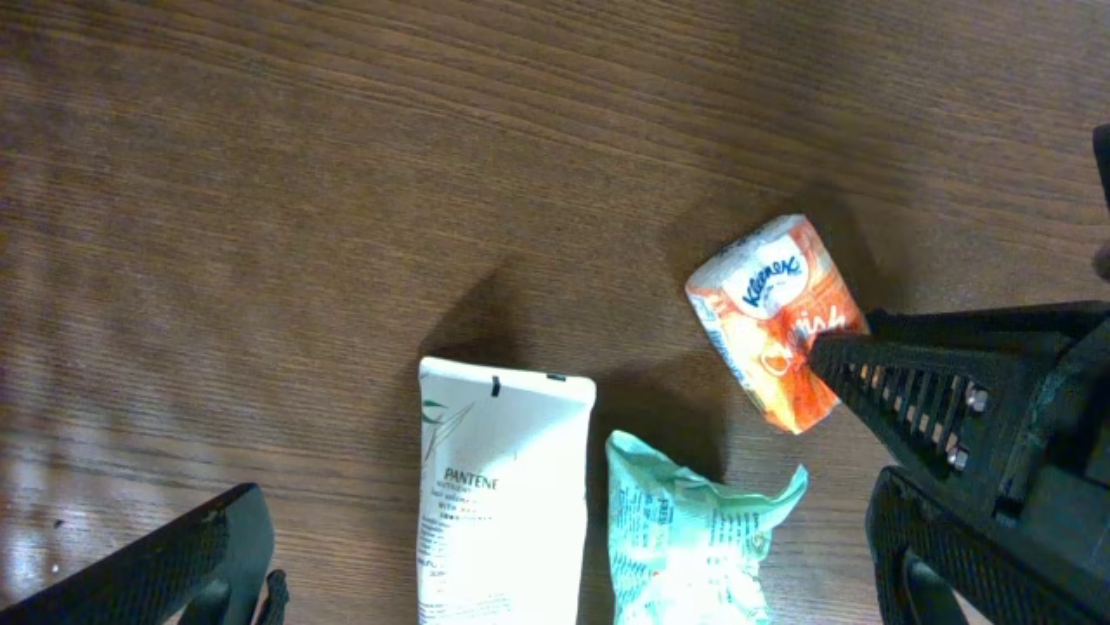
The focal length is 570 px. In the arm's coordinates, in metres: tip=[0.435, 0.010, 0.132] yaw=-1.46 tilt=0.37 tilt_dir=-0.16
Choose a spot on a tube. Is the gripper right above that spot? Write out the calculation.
Tube: at (503, 415)
Spot straight below the gripper: (522, 376)
Error right in the picture ~ -0.008 m
Error up in the picture ~ -0.013 m
Picture right, in the arm's axes = (cos(yaw), sin(yaw)) = (cos(-1.46), sin(-1.46)) = (0.111, -0.994)
Picture up, in the arm's axes = (-sin(yaw), cos(yaw)) = (0.994, 0.111)
Move = error right * picture right + error up * picture up = -0.008 * (0.111, -0.994) + (-0.013) * (0.994, 0.111) = (-0.014, 0.007) m
Target = tip + move = (0.435, 0.010) + (-0.014, 0.007) = (0.421, 0.017) m
Distance to move = sqrt((-0.014)**2 + 0.007**2) = 0.016 m
Lined up (within 0.02 m)? 0.016 < 0.02, so yes
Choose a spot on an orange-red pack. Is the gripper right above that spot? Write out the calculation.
Orange-red pack: at (769, 296)
Spot straight below the gripper: (522, 376)
Error right in the picture ~ 0.094 m
Error up in the picture ~ 0.030 m
Picture right, in the arm's axes = (cos(yaw), sin(yaw)) = (cos(-1.46), sin(-1.46)) = (0.111, -0.994)
Picture up, in the arm's axes = (-sin(yaw), cos(yaw)) = (0.994, 0.111)
Move = error right * picture right + error up * picture up = 0.094 * (0.111, -0.994) + 0.030 * (0.994, 0.111) = (0.040, -0.090) m
Target = tip + move = (0.435, 0.010) + (0.040, -0.090) = (0.475, -0.080) m
Distance to move = sqrt(0.040**2 + (-0.090)**2) = 0.098 m
Lined up (within 0.02 m)? 0.098 >= 0.02, so no
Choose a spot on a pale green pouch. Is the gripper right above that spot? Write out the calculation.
Pale green pouch: at (691, 526)
Spot straight below the gripper: (522, 376)
Error right in the picture ~ 0.061 m
Error up in the picture ~ -0.053 m
Picture right, in the arm's axes = (cos(yaw), sin(yaw)) = (cos(-1.46), sin(-1.46)) = (0.111, -0.994)
Picture up, in the arm's axes = (-sin(yaw), cos(yaw)) = (0.994, 0.111)
Move = error right * picture right + error up * picture up = 0.061 * (0.111, -0.994) + (-0.053) * (0.994, 0.111) = (-0.046, -0.067) m
Target = tip + move = (0.435, 0.010) + (-0.046, -0.067) = (0.389, -0.057) m
Distance to move = sqrt((-0.046)**2 + (-0.067)**2) = 0.081 m
Lined up (within 0.02 m)? 0.081 >= 0.02, so no
